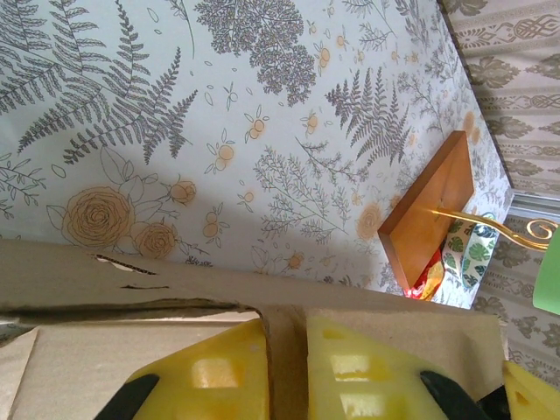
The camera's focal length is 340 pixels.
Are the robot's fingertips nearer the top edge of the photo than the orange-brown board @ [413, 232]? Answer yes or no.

no

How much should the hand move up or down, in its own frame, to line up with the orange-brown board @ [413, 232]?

15.0 centimetres down

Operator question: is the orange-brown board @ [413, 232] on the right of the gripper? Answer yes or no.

yes

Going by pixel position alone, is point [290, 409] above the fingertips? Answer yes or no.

no

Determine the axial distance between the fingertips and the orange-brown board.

roughly 32.3 centimetres

